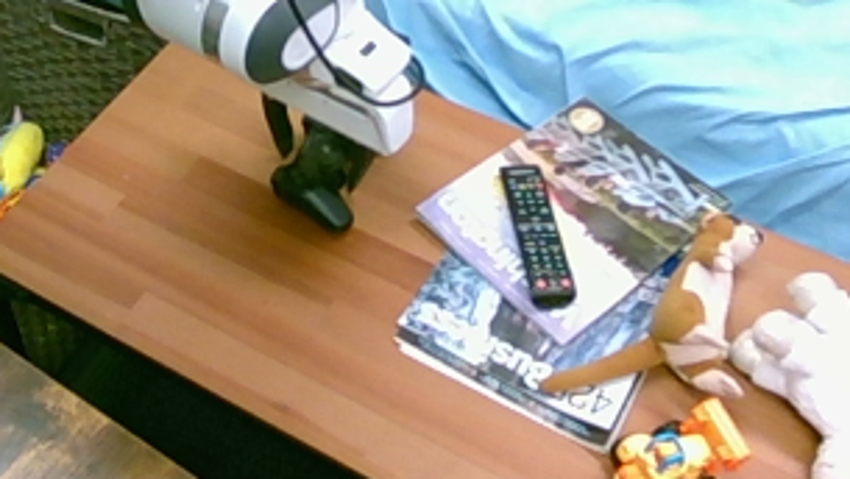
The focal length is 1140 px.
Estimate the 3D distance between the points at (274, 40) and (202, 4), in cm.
7.1
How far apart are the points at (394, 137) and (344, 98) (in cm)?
6.1
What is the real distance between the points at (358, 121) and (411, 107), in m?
0.052
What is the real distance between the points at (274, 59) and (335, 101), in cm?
17.9
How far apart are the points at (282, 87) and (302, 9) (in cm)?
22.3
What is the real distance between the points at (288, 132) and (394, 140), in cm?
16.3
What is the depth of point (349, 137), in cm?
112.0
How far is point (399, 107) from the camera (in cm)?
105.2
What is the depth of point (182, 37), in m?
0.958
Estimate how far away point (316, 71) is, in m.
1.041
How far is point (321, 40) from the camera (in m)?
0.951
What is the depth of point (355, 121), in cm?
108.5
